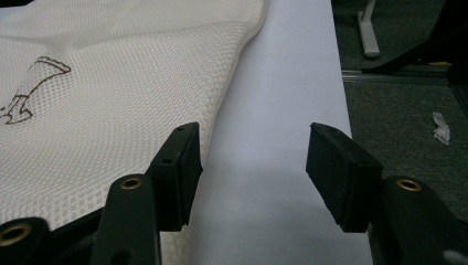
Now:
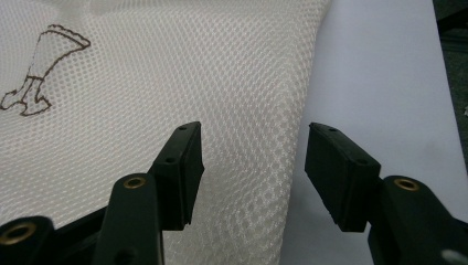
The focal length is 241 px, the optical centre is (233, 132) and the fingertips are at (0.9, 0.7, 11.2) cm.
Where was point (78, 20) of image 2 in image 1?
[62, 53]
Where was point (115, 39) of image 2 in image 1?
[90, 64]
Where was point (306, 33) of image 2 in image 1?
[227, 43]
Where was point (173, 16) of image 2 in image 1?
[135, 43]
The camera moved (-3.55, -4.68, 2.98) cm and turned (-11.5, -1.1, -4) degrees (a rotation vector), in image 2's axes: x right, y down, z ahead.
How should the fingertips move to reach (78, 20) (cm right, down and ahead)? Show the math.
Same point in image 1: (62, 53)
Lens distortion: small
Without the rotation = (62, 53) rotated by (11.5, 1.1, 4) degrees = (61, -17)
Shift in y = -17 − 20 = -37 px
Pixels from centre = -17 − 132 = -149 px
Depth = (focal length × move down − pixels from centre × move ahead) / shift = (241 × (-4.68) − (-149) × 2.98) / (-37) = (-1127.88 − (-444.02)) / (-37) = -683.86 / (-37) = 18.5 cm
Right of the camera = (x − centre x) × depth / focal length = (78 − 233) × 18.5 / 241 = -11.9 cm
Down from the camera = (y − centre y) × depth / focal length = (20 − 132) × 18.5 / 241 = -8.6 cm
Offset = (right, down, depth) − fingertips = (-11.9, -8.6, 18.5) − (0.9, 0.7, 11.2) = (-12.8, -9.3, 7.3) cm
Between the fingers? no
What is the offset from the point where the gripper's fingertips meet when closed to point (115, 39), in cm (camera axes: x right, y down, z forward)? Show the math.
Same point in image 1: (90, 64)
Lens distortion: small
Without the rotation = (90, 64) rotated by (11.5, 1.1, 4) degrees = (91, -2)
Shift in y = -2 − 39 = -41 px
Pixels from centre = -2 − 132 = -134 px
Depth = (focal length × move down − pixels from centre × move ahead) / shift = (241 × (-4.68) − (-134) × 2.98) / (-41) = (-1127.88 − (-399.32)) / (-41) = -728.56 / (-41) = 17.8 cm
Right of the camera = (x − centre x) × depth / focal length = (115 − 233) × 17.8 / 241 = -8.7 cm
Down from the camera = (y − centre y) × depth / focal length = (39 − 132) × 17.8 / 241 = -6.9 cm
Offset = (right, down, depth) − fingertips = (-8.7, -6.9, 17.8) − (0.9, 0.7, 11.2) = (-9.6, -7.6, 6.6) cm
Between the fingers? no
